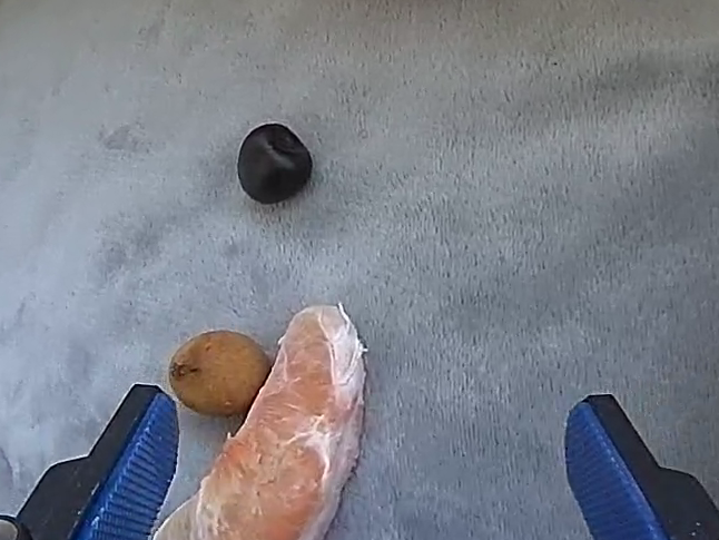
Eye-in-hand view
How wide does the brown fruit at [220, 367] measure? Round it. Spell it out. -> Three centimetres.
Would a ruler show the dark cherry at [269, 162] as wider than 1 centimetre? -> Yep.
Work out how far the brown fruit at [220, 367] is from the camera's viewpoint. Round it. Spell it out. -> Nineteen centimetres.
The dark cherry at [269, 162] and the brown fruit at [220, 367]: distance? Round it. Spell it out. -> Six centimetres.
